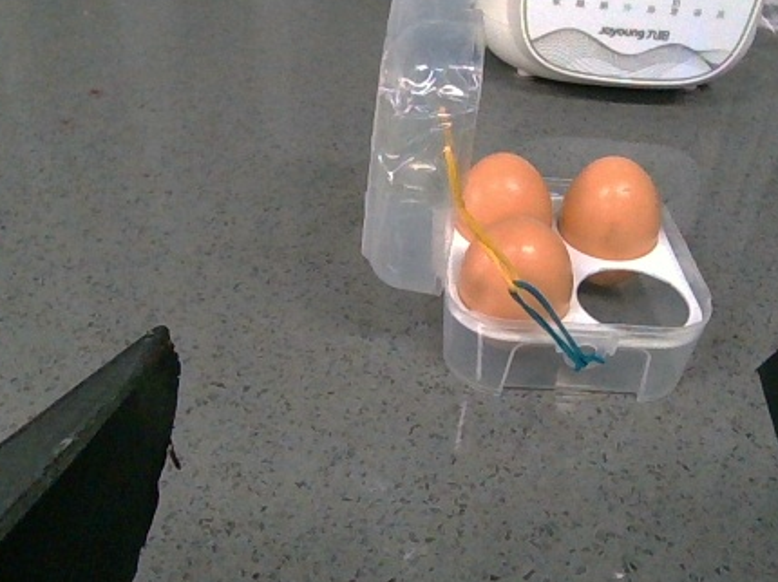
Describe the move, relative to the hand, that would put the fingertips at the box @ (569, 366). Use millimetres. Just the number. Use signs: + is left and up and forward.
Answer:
[-52, -117, 125]
